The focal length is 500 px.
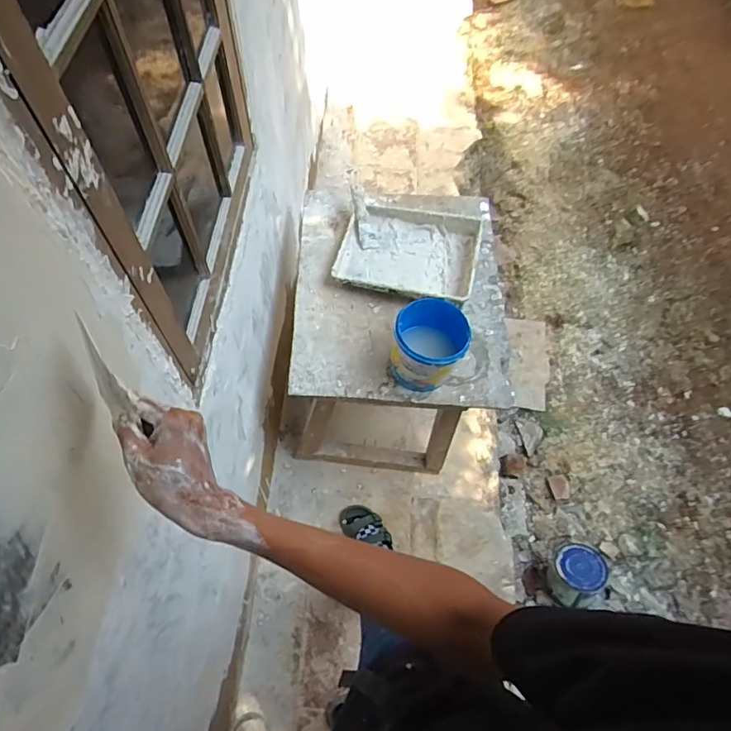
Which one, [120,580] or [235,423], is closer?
[120,580]

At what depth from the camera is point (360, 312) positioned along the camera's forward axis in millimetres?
1311

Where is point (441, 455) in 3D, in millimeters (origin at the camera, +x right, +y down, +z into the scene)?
(225, 275, 1506)

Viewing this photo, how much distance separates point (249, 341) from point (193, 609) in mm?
594

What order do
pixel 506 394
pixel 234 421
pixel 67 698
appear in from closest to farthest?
pixel 67 698 → pixel 234 421 → pixel 506 394

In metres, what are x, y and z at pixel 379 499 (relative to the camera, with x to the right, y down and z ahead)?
(0.041, 0.437, 1.589)

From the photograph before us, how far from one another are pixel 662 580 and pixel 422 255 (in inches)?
53.49

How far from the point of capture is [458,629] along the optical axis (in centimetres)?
38.2

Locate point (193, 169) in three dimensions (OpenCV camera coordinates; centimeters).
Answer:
(-51.2, -57.4, 146.6)

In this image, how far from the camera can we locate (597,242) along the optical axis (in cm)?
250.4

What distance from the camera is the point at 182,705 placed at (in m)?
0.837

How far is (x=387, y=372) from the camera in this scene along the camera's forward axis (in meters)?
1.215

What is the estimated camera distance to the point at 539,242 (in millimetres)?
2461

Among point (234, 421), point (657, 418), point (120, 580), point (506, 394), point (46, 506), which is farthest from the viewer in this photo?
point (657, 418)

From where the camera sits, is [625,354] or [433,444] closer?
[433,444]

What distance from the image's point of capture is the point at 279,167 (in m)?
1.423

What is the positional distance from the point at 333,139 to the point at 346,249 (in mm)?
1390

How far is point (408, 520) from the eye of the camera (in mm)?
1563

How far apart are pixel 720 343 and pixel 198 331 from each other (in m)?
2.340

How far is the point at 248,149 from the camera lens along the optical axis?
1.119 m

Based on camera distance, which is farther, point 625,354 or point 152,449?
point 625,354

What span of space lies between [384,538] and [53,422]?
3.868 ft

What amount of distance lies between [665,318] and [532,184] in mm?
940
